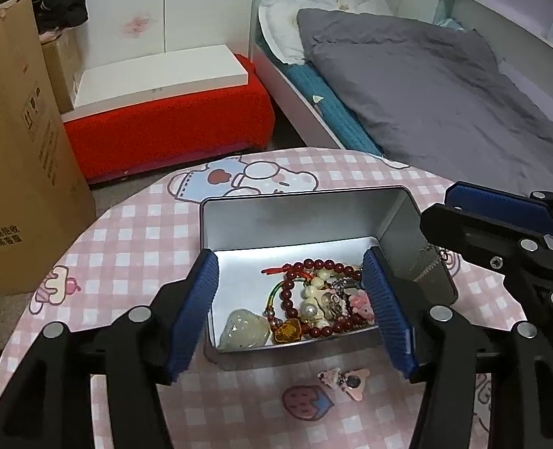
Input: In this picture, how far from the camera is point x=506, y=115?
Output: 822 millimeters
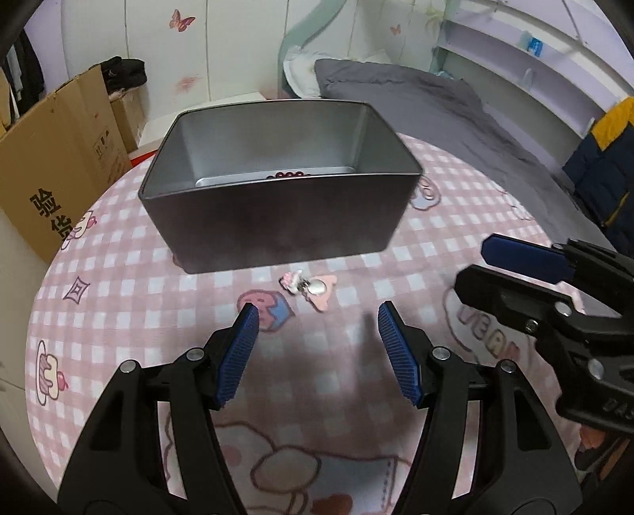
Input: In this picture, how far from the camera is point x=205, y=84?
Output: 939 millimeters
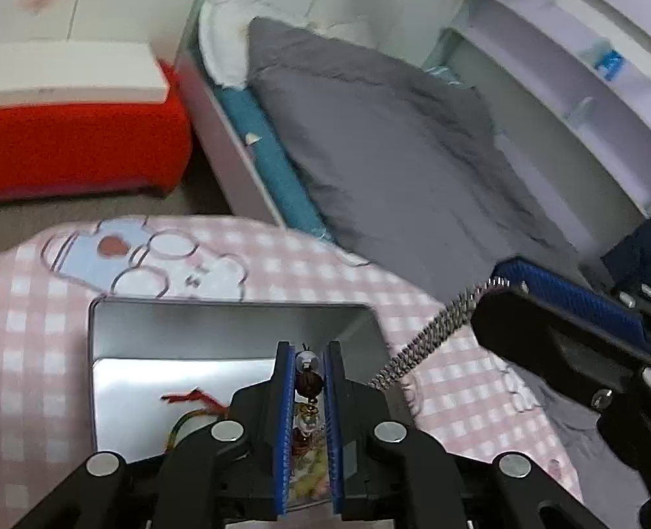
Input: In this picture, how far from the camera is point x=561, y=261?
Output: 1058 millimeters
